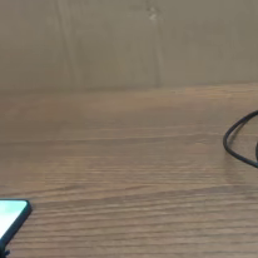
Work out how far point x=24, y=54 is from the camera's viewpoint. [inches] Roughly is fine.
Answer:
Point x=24, y=54 sits about 28 in away.
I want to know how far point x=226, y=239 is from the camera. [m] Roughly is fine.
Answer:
The camera is 0.34 m from point x=226, y=239.
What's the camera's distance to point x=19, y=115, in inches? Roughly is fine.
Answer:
The depth is 26 in.
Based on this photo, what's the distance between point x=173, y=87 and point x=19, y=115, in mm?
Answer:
Just about 236 mm.
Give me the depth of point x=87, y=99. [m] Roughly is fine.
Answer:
Looks like 0.66 m.
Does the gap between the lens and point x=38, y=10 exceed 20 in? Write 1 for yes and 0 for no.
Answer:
1
